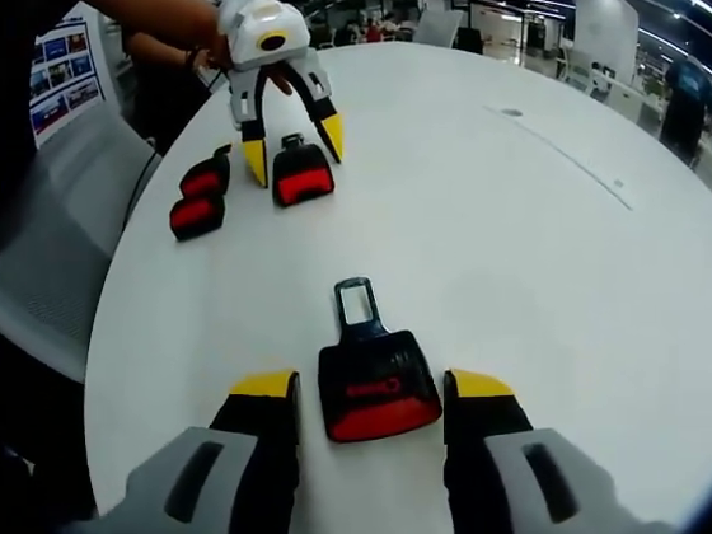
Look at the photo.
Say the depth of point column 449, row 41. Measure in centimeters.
105.4 centimeters or so.
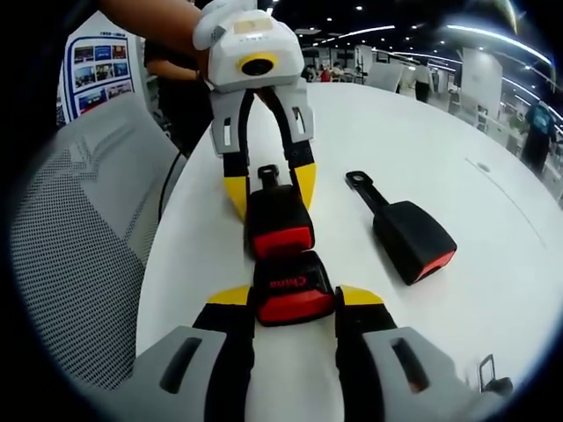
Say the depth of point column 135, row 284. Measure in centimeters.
15.2 centimeters or so.
